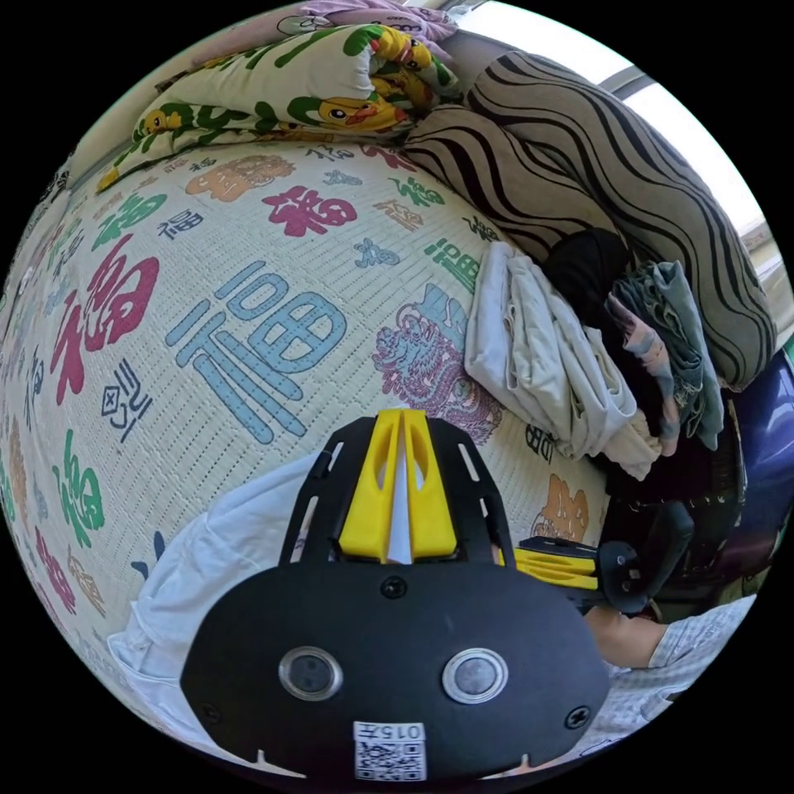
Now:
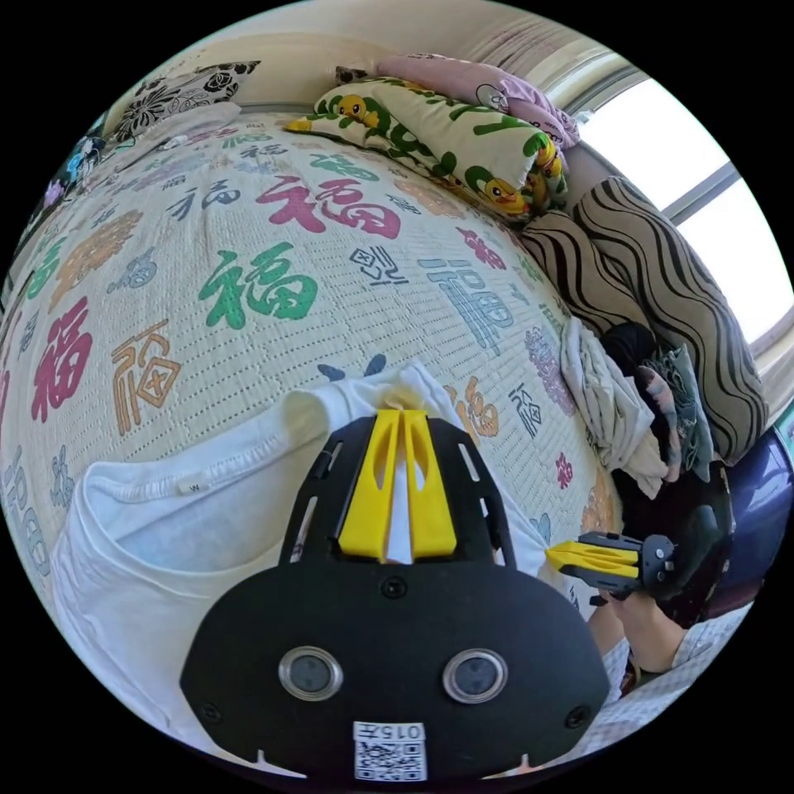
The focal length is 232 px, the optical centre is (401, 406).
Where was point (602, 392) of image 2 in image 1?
[539, 391]
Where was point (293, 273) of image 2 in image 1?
[82, 473]
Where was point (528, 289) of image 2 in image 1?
[405, 231]
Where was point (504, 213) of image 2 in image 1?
[372, 132]
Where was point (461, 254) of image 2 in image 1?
[251, 253]
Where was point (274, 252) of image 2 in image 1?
[68, 451]
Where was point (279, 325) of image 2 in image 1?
[100, 538]
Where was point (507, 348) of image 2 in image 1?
[325, 405]
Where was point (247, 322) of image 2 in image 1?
[90, 542]
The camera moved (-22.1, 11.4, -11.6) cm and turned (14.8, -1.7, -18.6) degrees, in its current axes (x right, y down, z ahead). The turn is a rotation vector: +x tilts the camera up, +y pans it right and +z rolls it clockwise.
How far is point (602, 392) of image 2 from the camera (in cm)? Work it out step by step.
In image 1: (539, 391)
Lens distortion: too large to triangulate
Depth: about 32.6 cm
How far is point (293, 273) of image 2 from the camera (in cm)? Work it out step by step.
In image 1: (82, 473)
Lens distortion: too large to triangulate
Depth: about 19.6 cm
